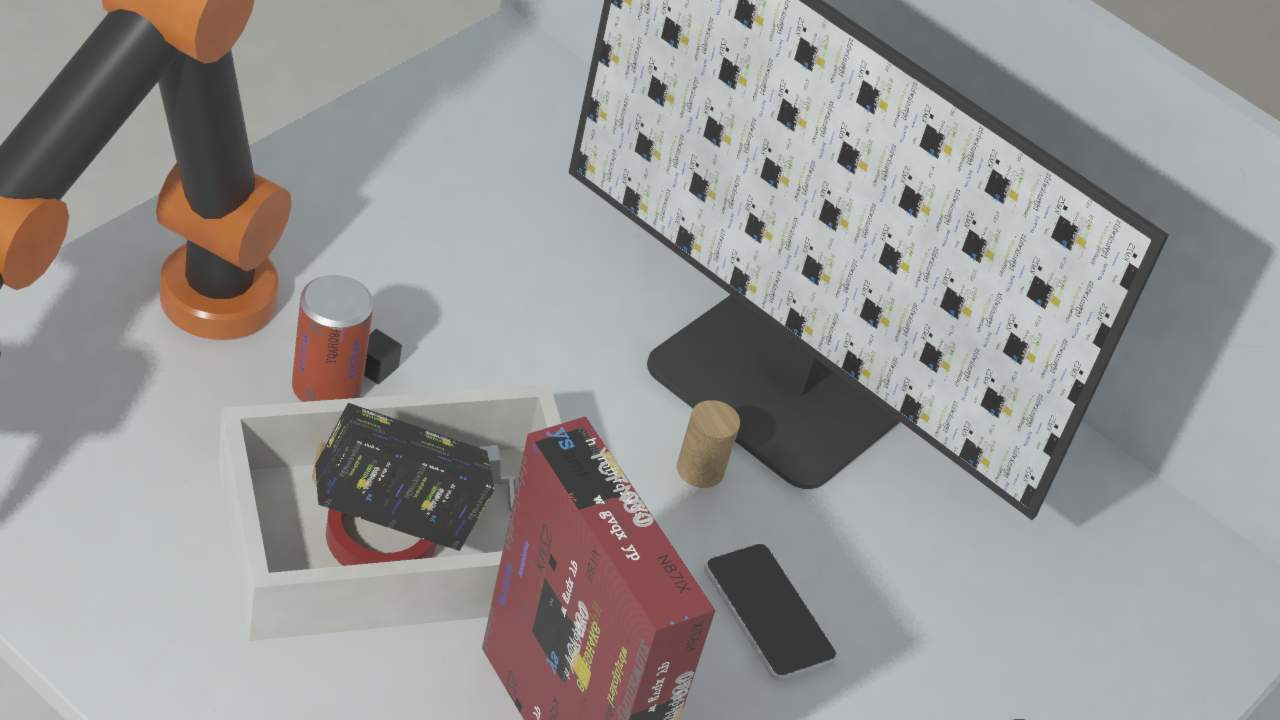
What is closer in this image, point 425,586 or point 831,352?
point 425,586

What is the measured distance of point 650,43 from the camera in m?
2.18

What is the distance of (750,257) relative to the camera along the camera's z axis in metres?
2.23

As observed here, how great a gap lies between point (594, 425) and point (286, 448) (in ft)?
0.99

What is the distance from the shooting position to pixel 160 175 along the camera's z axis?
335.6 cm

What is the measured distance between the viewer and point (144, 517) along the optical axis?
2.06m

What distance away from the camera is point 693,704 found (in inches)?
79.73

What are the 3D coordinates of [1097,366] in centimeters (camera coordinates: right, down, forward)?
(39.1, 0.6, 199.3)

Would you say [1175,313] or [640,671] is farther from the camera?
[1175,313]

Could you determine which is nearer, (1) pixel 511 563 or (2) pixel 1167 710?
(1) pixel 511 563

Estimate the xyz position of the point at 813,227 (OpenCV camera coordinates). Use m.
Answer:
(0.160, -0.122, 2.146)

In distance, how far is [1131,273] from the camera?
6.293ft

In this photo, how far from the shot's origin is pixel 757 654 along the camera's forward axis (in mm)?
2071

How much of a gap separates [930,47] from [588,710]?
769 millimetres

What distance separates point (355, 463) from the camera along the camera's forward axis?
6.416ft

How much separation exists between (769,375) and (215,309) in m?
0.54

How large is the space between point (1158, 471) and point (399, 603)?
2.587 ft
